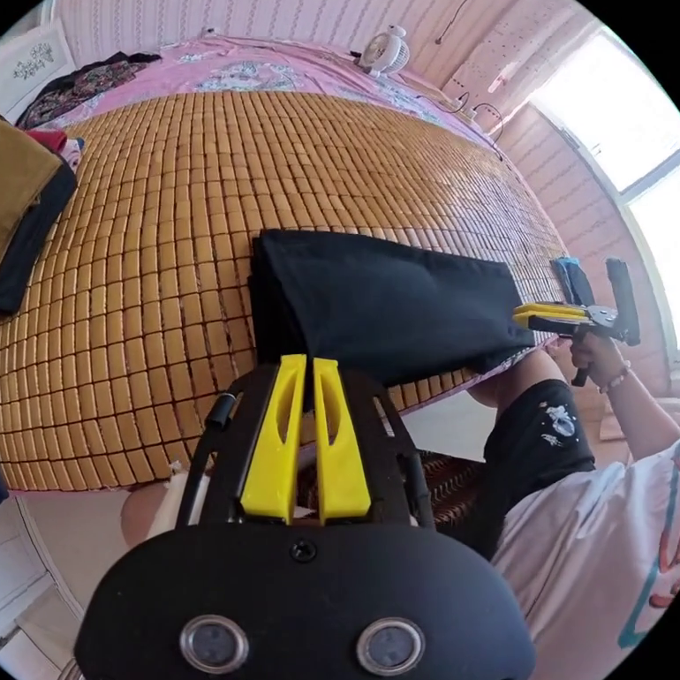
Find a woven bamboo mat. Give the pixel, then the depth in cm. x=169, y=215, 29.1 cm
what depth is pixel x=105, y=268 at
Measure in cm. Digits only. 23.6
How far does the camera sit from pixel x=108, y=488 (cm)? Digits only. 17.8
